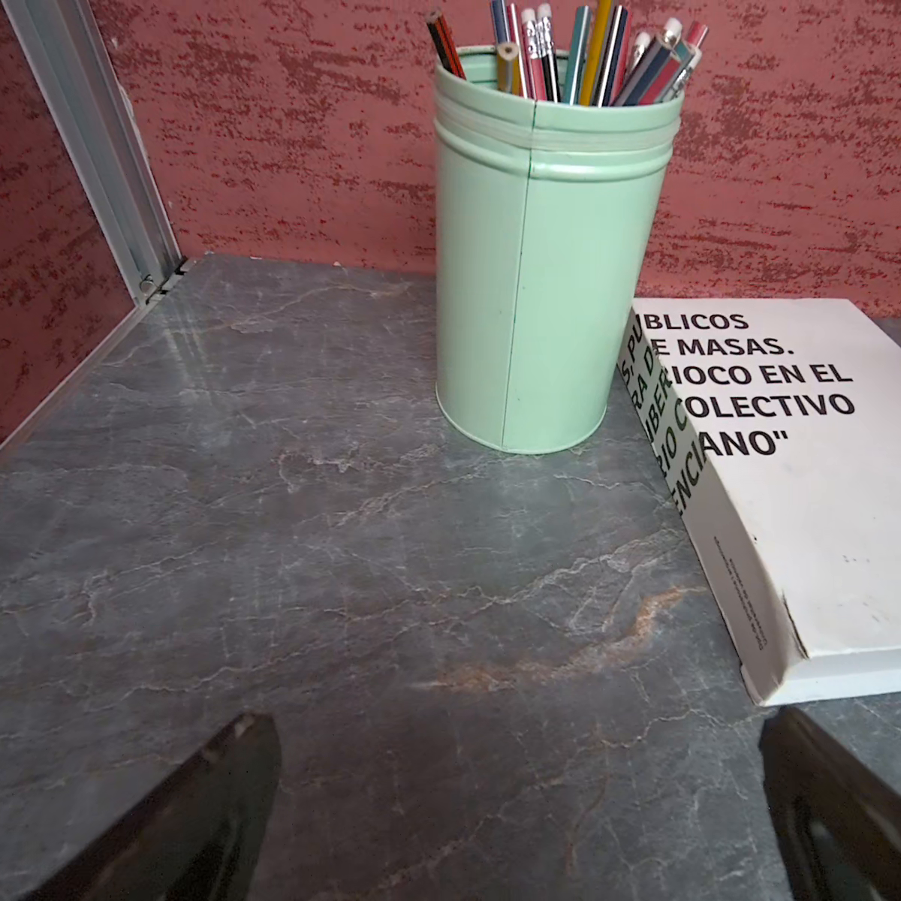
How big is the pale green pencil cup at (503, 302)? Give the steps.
Actual size ≈ 15.3 cm
Opposite edges: (469, 436), (556, 103)
Apparent size = √((556 − 469)² + (436 − 103)²) = 344 px
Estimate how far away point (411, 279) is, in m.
0.393
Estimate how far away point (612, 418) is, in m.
0.304
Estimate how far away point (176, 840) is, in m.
0.069
